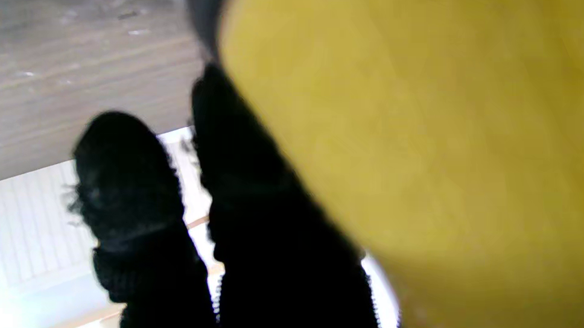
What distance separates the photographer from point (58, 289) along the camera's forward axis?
35.6 cm

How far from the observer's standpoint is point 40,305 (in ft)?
1.154

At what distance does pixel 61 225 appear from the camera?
0.368 m

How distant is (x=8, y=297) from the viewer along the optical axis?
350 millimetres

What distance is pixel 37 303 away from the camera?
0.352m

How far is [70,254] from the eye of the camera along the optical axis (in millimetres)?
363

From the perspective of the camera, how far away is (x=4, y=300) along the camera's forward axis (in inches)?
13.76
